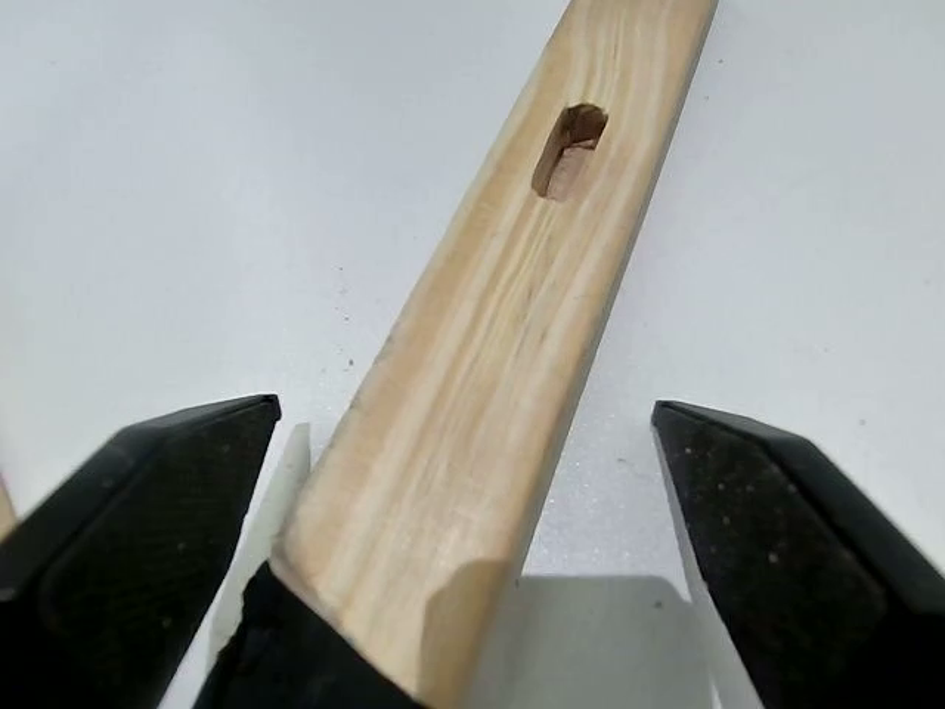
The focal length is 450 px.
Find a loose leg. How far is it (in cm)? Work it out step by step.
Pixel: (516, 296)
Edges: (417, 285), (590, 362)
Span in pixels = sqrt((590 - 417)**2 + (362 - 285)**2) = 189 px
Actual span ~ 4.3 cm
Depth = focal length * actual span / span in pixels = 450 * 4.3 / 189 = 10.2 cm
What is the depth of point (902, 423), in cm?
10.3
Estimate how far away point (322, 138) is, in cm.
15.0
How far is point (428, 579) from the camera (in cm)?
7.7
